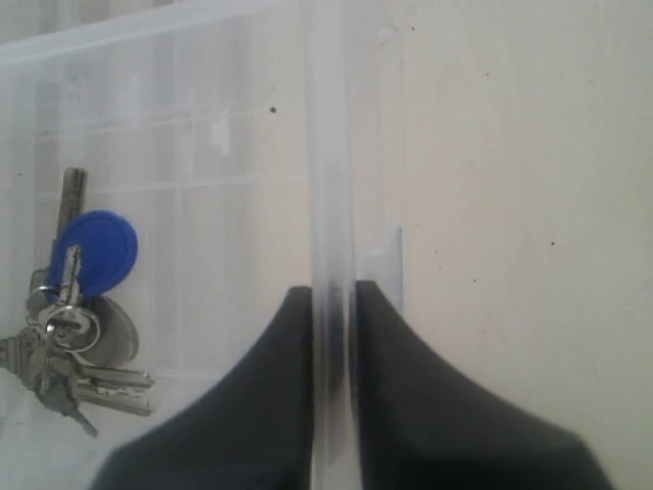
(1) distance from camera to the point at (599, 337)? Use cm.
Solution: 25.6
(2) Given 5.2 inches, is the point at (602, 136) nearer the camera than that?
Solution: nope
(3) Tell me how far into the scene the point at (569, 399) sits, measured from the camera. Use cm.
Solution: 25.9
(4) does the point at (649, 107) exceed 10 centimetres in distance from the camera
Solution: yep
